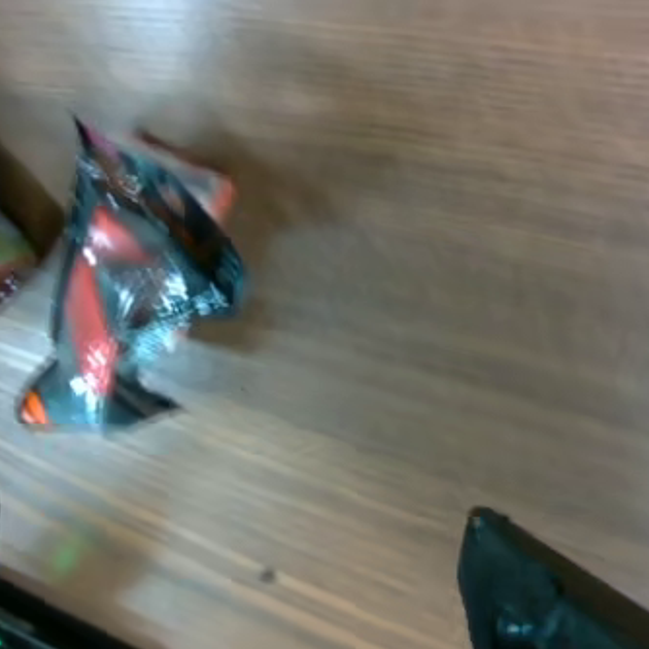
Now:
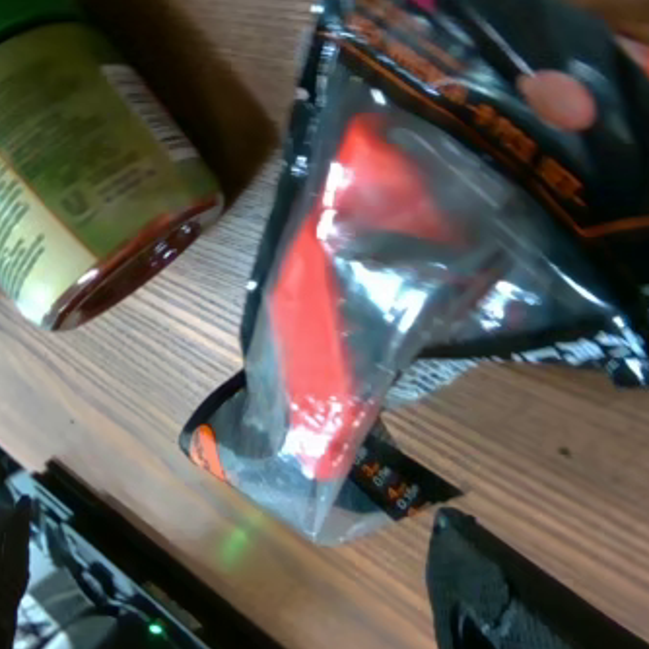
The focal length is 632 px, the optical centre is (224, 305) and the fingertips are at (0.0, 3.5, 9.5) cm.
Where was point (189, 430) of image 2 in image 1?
[22, 405]
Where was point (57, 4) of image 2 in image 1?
out of view
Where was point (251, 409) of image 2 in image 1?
[61, 373]
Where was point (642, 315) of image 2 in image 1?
[218, 282]
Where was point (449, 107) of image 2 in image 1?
[140, 204]
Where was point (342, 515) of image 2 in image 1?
[117, 422]
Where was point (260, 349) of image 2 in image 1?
[63, 336]
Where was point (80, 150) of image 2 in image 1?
out of view
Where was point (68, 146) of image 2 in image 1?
out of view
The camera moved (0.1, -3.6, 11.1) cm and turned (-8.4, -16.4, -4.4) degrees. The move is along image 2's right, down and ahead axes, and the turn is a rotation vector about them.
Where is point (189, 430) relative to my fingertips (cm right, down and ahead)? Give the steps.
Match in image 1: (22, 405)
Lens distortion: small
Corrected for the turn = (22, 405) rotated by (8.4, 16.4, 4.4) degrees = (207, 300)
Parallax in y = 300 - 430 = -130 px
Pixels from centre = 300 - 305 = -5 px
Depth = (focal length × move down - pixels from centre × move ahead) / parallax = (632 × (-3.6) - (-5) × 11.1) / (-130) = (-2275.2 - (-55.5)) / (-130) = -2219.7 / (-130) = 17.1 cm
Right of the camera = (x - centre x) × depth / focal length = (189 - 224) × 17.1 / 632 = -0.9 cm
Down from the camera = (y - centre y) × depth / focal length = (430 - 305) × 17.1 / 632 = 3.4 cm
From the fingertips = (right, down, depth) - fingertips = (-0.9, 3.4, 17.1) - (0.0, 3.5, 9.5) = (-0.9, -0.1, 7.6) cm
Is that point where the fingertips would close? no
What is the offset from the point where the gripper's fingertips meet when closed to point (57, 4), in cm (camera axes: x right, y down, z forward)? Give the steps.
Match in image 1: out of view, so can't triangulate
Depth by eye ≈ 16.0 cm
Right of the camera = (x - centre x) × depth / focal length = (57 - 224) × 16.0 / 632 = -4.2 cm
Down from the camera = (y - centre y) × depth / focal length = (4 - 305) × 16.0 / 632 = -7.6 cm
From the fingertips = (right, down, depth) - fingertips = (-4.2, -7.6, 16.0) - (0.0, 3.5, 9.5) = (-4.2, -11.1, 6.5) cm
Is that point where the fingertips would close? no
